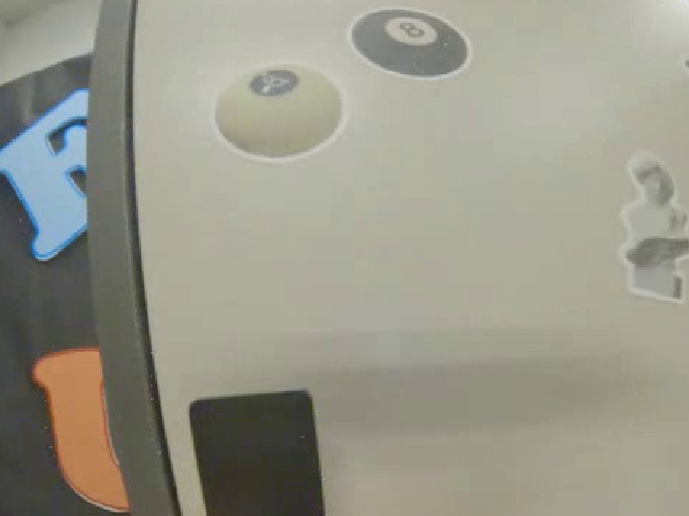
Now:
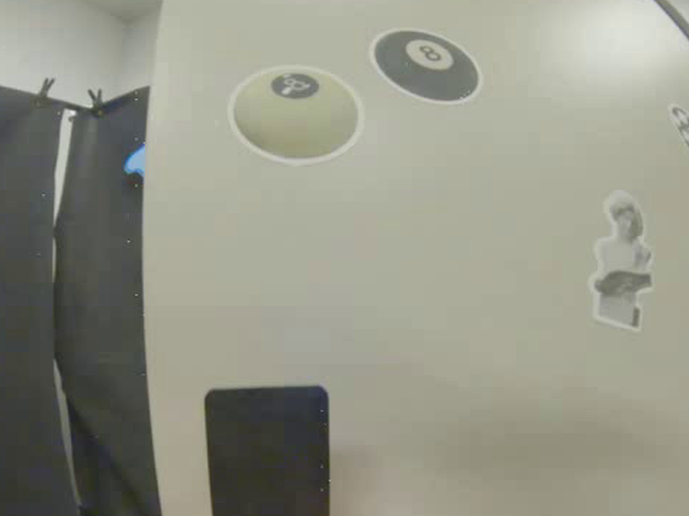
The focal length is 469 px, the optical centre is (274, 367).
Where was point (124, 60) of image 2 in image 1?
[2, 58]
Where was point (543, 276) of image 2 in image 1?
[561, 226]
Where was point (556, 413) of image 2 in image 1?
[596, 406]
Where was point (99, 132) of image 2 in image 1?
out of view
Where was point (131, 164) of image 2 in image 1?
out of view
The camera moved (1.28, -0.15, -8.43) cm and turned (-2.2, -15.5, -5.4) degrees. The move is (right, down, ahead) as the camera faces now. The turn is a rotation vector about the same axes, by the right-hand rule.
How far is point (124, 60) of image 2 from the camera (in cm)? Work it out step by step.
Same point in image 1: (2, 58)
Lens distortion: too large to triangulate
Depth ≈ 130.0 cm
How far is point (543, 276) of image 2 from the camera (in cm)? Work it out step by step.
Same point in image 1: (561, 226)
Lens distortion: too large to triangulate
Depth ≈ 18.1 cm
